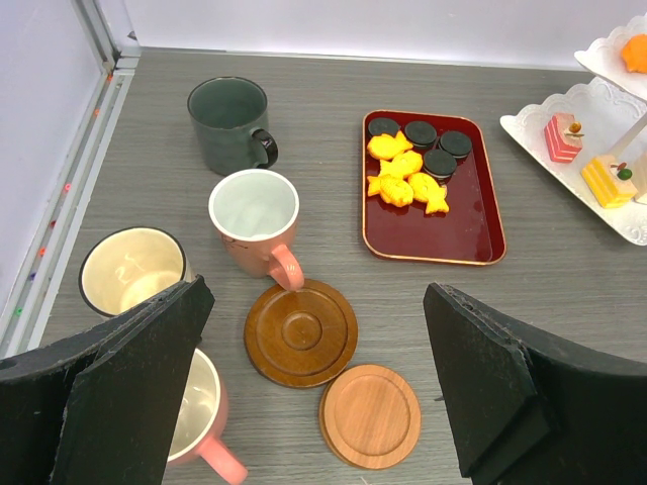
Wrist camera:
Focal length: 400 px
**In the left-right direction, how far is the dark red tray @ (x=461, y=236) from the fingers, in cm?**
Best guess: 17.0 centimetres to the right.

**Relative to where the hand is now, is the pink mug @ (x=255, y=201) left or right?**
Left, that's it.

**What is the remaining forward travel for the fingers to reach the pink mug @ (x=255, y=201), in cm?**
Estimated 21.3 centimetres.

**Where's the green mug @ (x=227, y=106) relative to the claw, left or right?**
That's left.

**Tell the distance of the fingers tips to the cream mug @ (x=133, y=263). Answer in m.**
I'd put it at 0.291 metres.

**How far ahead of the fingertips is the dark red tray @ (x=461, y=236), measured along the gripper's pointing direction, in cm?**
22.9 centimetres more.

